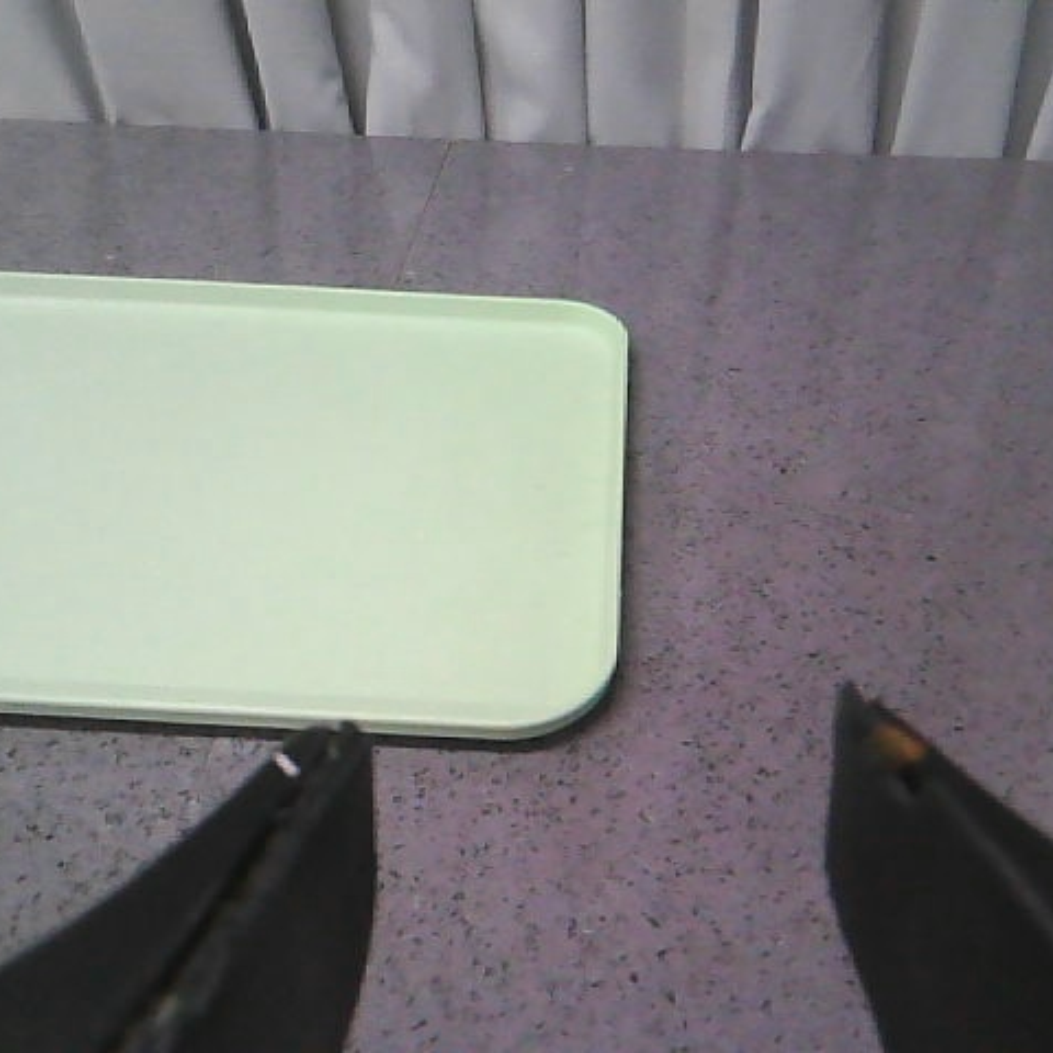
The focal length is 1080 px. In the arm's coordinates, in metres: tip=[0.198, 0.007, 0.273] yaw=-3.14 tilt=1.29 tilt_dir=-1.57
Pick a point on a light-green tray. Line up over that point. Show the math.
Light-green tray: pixel (229, 505)
Where the gripper would land: below the image
Error right in the image ≈ -0.137 m
Error up in the image ≈ 0.254 m
Image right, in the arm's axes = (cos(yaw), sin(yaw)) = (cos(-3.14), sin(-3.14)) = (-1.000, -0.002)
Image up, in the arm's axes = (-sin(yaw), cos(yaw)) = (0.002, -1.000)
Move = error right * image right + error up * image up = -0.137 * (-1.000, -0.002) + 0.254 * (0.002, -1.000) = (0.138, -0.254) m
Goal = tip + move = (0.198, 0.007) + (0.138, -0.254) = (0.336, -0.247) m
Length of the move = sqrt(0.138^2 + (-0.254)^2) = 0.289 m
Lined up before moving (within 0.02 m)? 0.289 >= 0.02, so no
